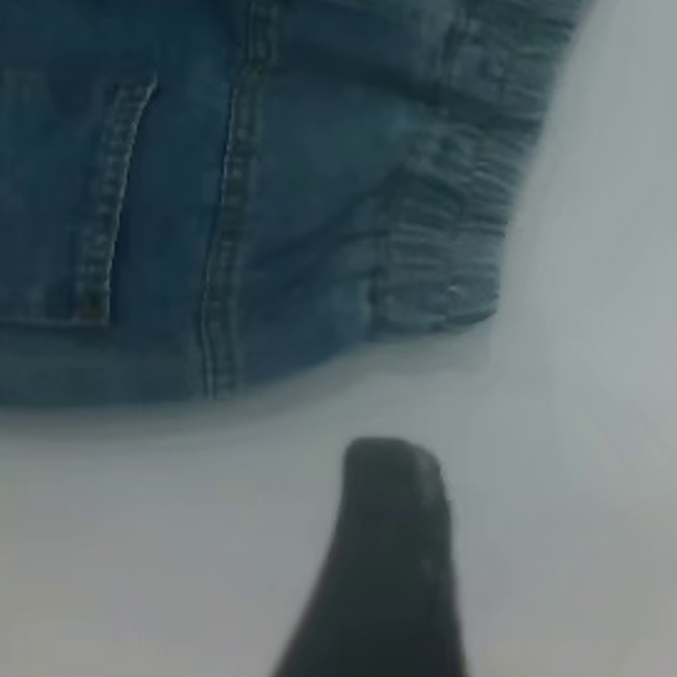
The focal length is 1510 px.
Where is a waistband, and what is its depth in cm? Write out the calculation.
Position in the image: (486, 123)
Edges: (436, 106), (535, 139)
Size in pixels = √((535 − 436)² + (139 − 106)²) = 104 px
True size ≈ 4.0 cm
Depth = focal length × true size ÷ size in pixels = 1510 × 4.0 ÷ 104 = 58.1 cm
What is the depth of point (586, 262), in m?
0.558
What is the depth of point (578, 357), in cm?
53.5
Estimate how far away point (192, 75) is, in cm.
57.2
